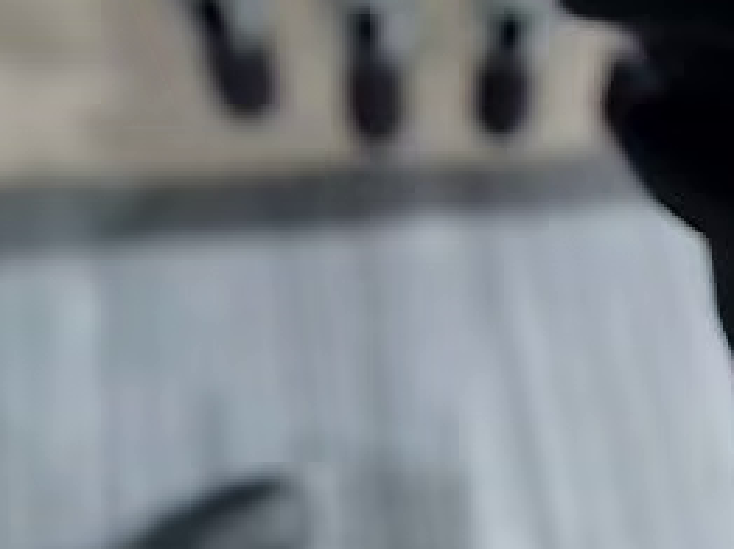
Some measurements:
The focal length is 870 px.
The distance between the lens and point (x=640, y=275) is 64.4 centimetres.
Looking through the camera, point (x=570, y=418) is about 60.1 centimetres away.
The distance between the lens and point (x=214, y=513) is 56.0 centimetres.
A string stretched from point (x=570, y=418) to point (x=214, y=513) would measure 24.4 centimetres.
